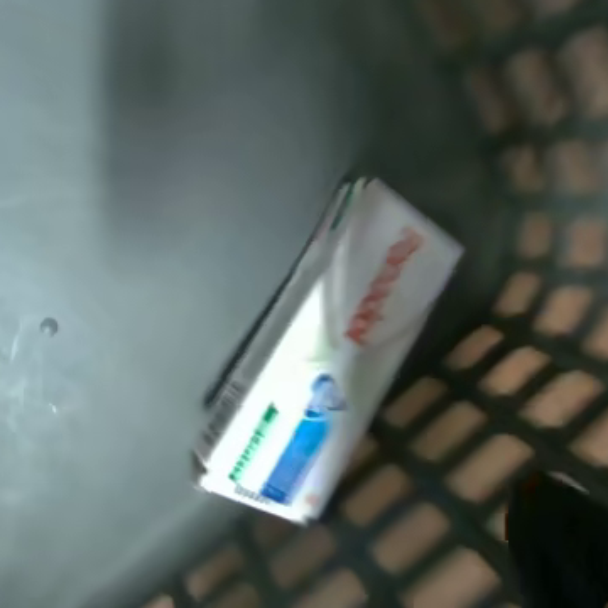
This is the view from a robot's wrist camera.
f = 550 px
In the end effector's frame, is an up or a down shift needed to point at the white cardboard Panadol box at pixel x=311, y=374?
down

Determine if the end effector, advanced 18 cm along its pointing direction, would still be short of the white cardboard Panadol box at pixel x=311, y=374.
no

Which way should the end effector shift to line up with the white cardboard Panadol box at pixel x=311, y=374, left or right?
right

